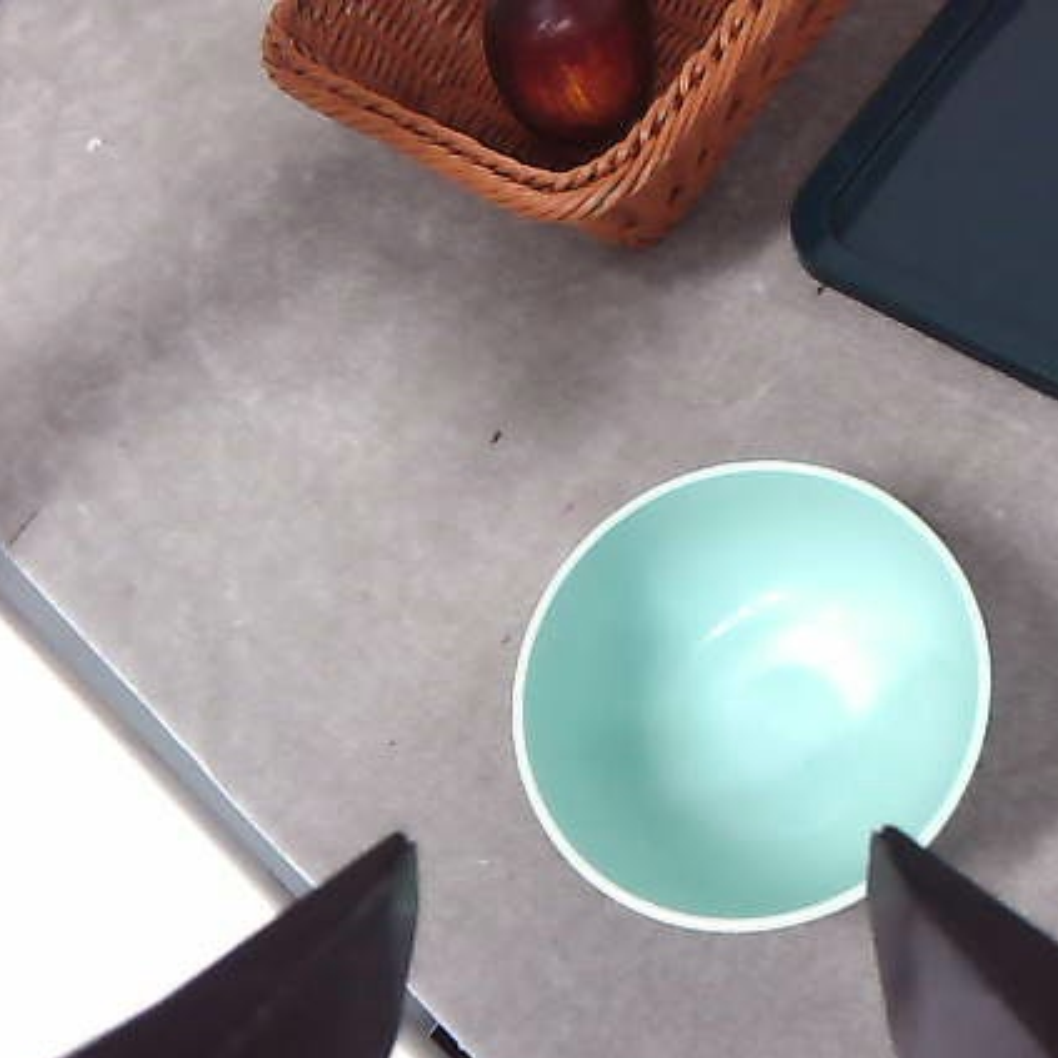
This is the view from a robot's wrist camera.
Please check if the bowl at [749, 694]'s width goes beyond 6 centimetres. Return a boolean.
True
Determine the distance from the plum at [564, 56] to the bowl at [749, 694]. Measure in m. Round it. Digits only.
0.22
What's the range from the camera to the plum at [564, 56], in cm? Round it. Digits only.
38
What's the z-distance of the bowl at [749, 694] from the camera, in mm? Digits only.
335
